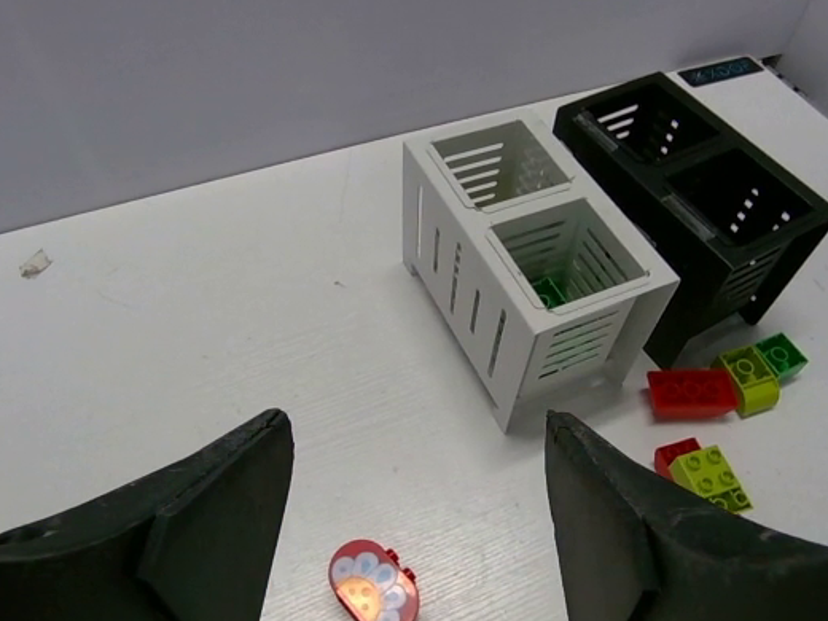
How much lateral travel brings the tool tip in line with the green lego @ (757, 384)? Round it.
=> The left/right displacement of the green lego @ (757, 384) relative to the tool tip is 25 cm right.
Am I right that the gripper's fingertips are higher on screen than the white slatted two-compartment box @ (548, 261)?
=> No.
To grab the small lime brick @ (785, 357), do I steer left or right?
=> The small lime brick @ (785, 357) lies to the gripper's right.
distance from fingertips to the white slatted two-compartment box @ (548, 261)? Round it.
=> The distance separating the white slatted two-compartment box from the fingertips is 34 cm.
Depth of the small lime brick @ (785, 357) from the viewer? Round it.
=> In this image, the depth of the small lime brick @ (785, 357) is roughly 49 cm.
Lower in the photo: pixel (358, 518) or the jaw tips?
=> In the photo, pixel (358, 518) appears lower than the jaw tips.
